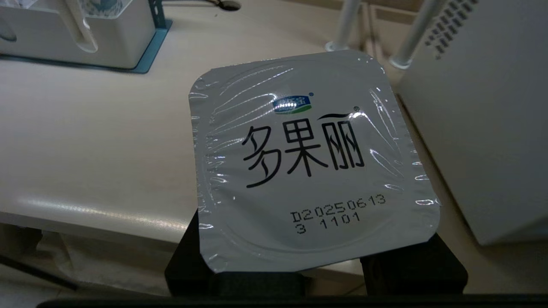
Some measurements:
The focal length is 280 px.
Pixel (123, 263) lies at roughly 771 mm from the camera.
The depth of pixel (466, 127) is 390 mm.
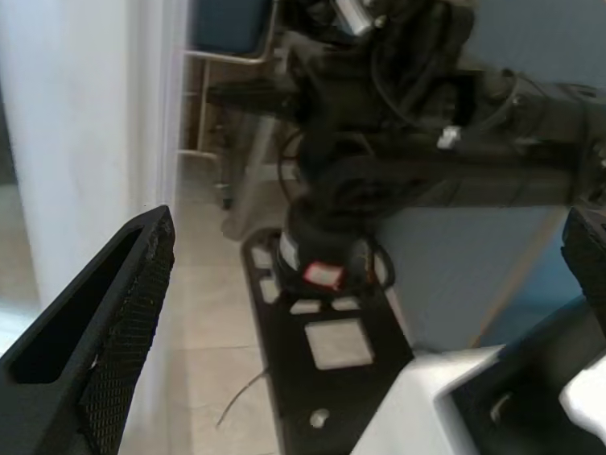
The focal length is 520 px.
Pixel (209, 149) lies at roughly 1973 mm from the camera.
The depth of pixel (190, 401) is 1422 mm.
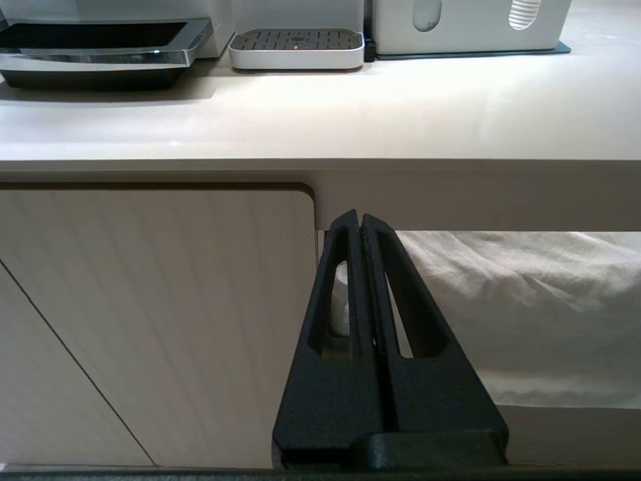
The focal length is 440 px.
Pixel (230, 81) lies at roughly 592 mm from the camera.
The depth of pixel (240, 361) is 702 mm.
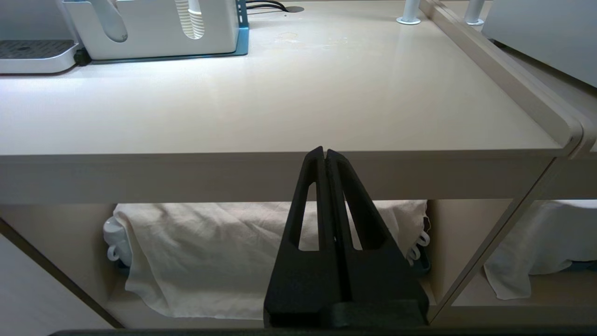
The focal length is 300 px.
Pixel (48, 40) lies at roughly 585 mm from the camera.
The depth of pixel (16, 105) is 464 mm.
